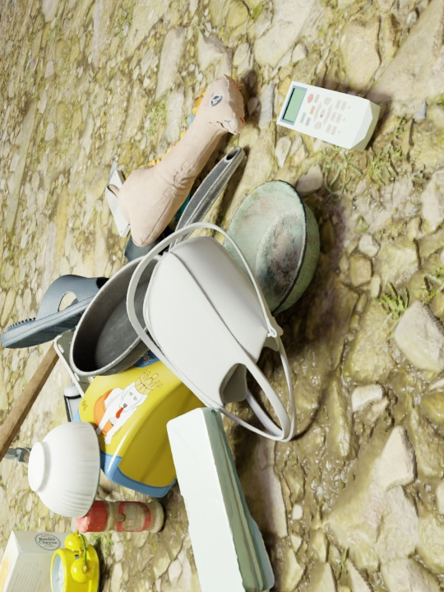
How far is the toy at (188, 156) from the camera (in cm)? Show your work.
Endpoints: (239, 83), (128, 226)
Actual span ≈ 24.7 cm
Span in pixels = √((239 - 128)² + (226 - 83)²) = 181 px
Focal length ≈ 750 px
Distance = focal length × actual span / span in pixels = 750 × 24.7 / 181 = 102.3 cm
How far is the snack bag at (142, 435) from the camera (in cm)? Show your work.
Endpoints: (155, 358), (111, 481)
Actual span ≈ 16.7 cm
Span in pixels = √((155 - 111)² + (481 - 358)²) = 131 px
Distance = focal length × actual span / span in pixels = 750 × 16.7 / 131 = 95.6 cm
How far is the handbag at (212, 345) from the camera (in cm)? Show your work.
Endpoints: (181, 227), (288, 441)
Actual span ≈ 24.7 cm
Span in pixels = √((288 - 181)² + (441 - 227)²) = 239 px
Distance = focal length × actual span / span in pixels = 750 × 24.7 / 239 = 77.5 cm
